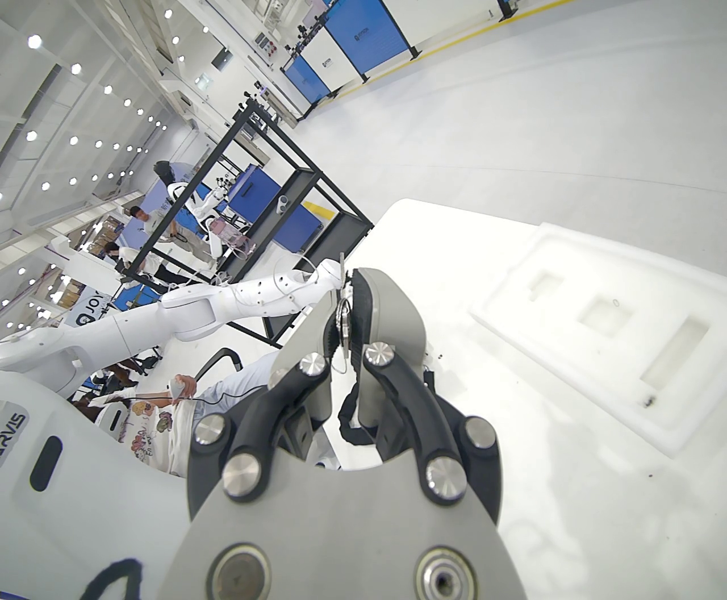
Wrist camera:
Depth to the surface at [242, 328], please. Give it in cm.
124.3 centimetres, roughly.
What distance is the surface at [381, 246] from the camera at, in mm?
Maybe 801 millimetres.
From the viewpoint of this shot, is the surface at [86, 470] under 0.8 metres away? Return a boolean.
true
